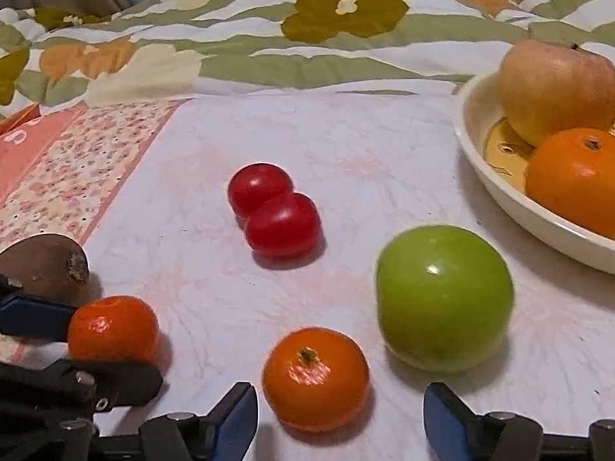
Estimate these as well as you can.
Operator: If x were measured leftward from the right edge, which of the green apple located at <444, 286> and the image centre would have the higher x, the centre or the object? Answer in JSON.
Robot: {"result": "the centre"}
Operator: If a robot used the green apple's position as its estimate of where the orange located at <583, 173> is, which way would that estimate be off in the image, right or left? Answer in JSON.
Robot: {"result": "left"}
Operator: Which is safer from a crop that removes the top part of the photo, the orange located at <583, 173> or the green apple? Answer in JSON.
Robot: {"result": "the green apple"}
